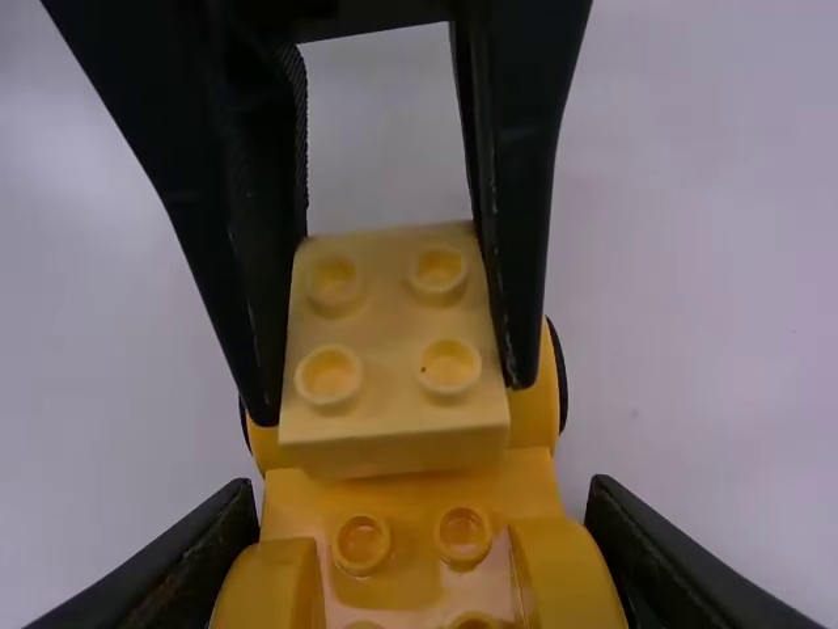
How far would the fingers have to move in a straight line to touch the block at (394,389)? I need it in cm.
2.9
